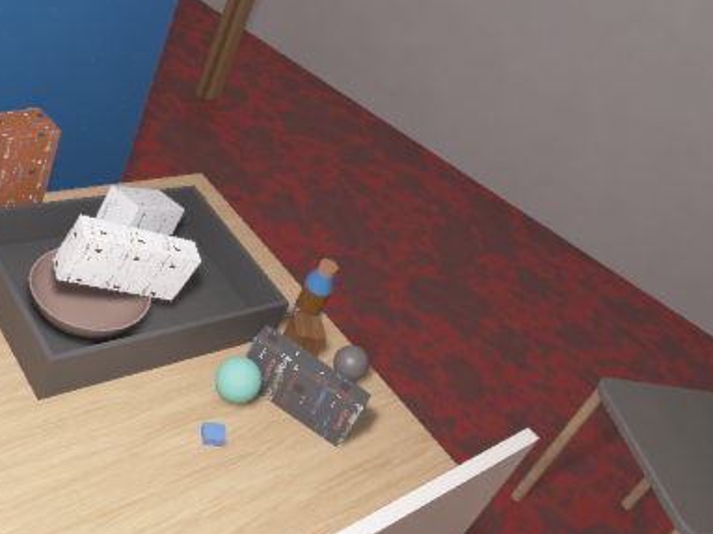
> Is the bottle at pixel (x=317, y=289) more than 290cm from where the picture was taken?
no
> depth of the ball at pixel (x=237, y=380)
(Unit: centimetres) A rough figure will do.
120cm
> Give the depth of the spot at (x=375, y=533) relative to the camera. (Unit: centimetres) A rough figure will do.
100cm
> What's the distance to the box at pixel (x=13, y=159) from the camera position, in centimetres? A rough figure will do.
123cm
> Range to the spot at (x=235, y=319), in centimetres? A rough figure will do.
128cm
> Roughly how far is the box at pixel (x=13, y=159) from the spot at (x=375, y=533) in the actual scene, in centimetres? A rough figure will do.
73cm
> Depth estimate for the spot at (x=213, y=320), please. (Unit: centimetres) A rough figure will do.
124cm
